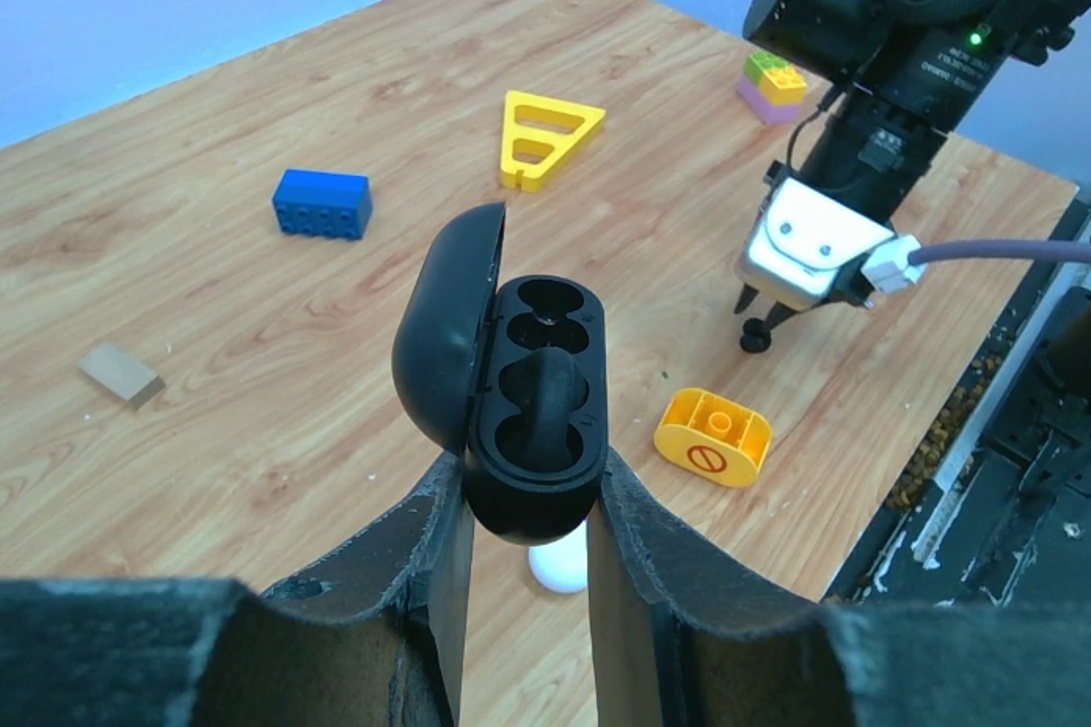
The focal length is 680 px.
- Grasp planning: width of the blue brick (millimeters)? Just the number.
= 47
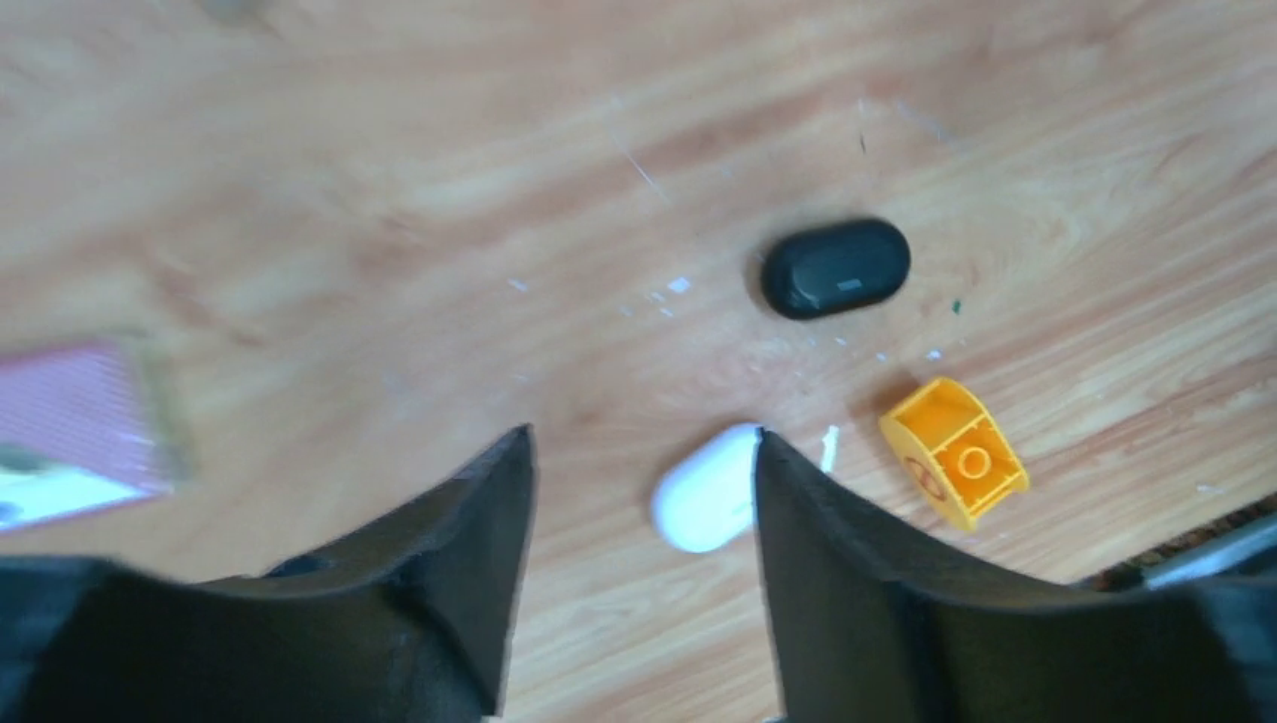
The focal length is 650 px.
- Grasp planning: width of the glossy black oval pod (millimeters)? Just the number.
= 35
